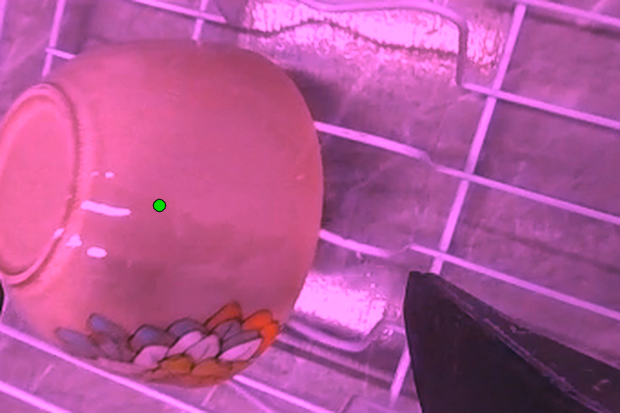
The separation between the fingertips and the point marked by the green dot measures 39 mm.
